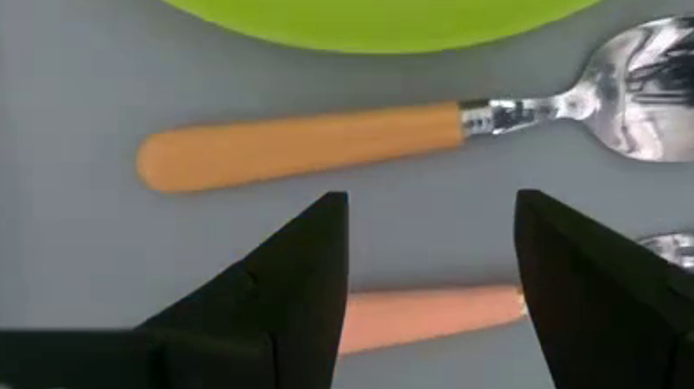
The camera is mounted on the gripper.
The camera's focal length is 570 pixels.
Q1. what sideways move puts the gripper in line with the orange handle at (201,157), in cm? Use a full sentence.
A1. The TCP must translate sideways to align with the orange handle at (201,157), by 6 cm to the left.

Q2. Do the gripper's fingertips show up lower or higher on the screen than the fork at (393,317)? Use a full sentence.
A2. In the shot, the gripper's fingertips appear higher than the fork at (393,317).

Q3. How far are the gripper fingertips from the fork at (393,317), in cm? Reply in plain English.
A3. Straight-line range from the fingertips to the fork at (393,317): 7 cm.

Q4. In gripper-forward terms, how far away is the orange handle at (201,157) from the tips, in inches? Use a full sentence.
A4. The remaining forward travel before the fingers are even with the orange handle at (201,157) is 2 in.

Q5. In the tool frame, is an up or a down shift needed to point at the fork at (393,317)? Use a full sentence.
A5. To aim directly at the fork at (393,317), the end effector must shift, in its own frame, down.

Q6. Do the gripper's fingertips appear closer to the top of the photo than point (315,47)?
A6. No.

